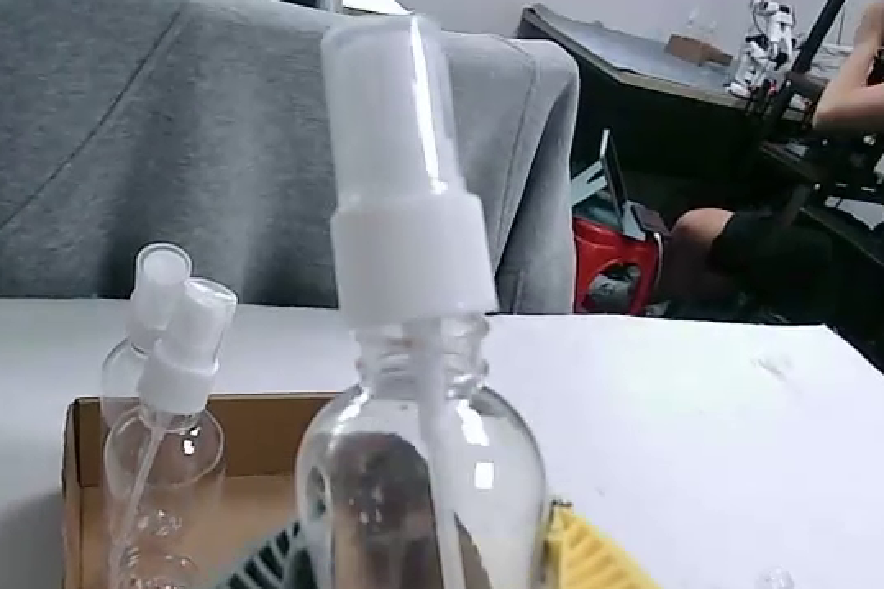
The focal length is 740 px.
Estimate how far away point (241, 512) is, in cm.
39.6
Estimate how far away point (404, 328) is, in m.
0.102
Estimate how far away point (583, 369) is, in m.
0.592
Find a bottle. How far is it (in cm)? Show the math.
Location: (164, 448)
Opposite edges: (106, 447), (223, 455)
Apparent span = √((223 − 106)² + (455 − 447)²) = 117 px
Physical span ≈ 4.5 cm
Depth = focal length × physical span / apparent span = 740 × 4.5 / 117 = 28.5 cm
